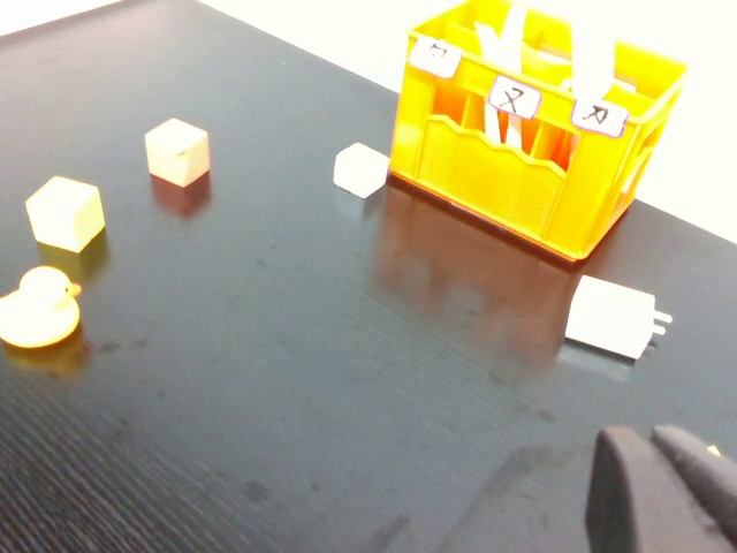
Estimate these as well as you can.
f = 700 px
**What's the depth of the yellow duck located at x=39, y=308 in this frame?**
Around 16.9 inches

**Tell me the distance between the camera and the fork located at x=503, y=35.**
Around 22.0 inches

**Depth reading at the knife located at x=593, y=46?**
Around 20.0 inches

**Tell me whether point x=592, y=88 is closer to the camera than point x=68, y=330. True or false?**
False

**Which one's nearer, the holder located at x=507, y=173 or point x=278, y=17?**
The holder located at x=507, y=173

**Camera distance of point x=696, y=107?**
Around 24.3 inches

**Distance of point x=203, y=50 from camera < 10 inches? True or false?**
False

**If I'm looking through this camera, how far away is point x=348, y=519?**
Around 15.1 inches

